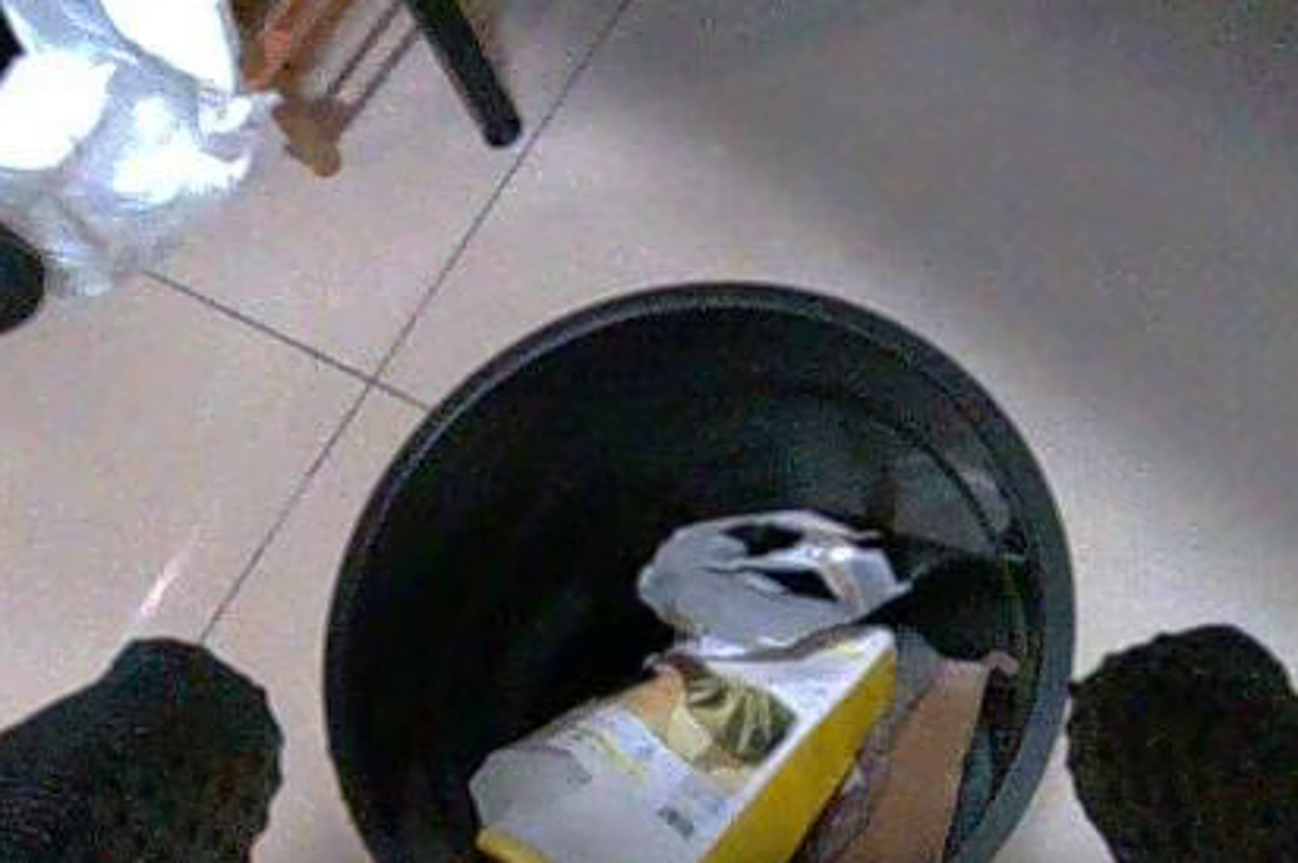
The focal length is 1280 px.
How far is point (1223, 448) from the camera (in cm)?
61.4
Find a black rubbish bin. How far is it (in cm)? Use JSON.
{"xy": [660, 411], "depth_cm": 51.0}
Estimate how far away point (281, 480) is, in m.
0.792
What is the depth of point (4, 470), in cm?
87.4
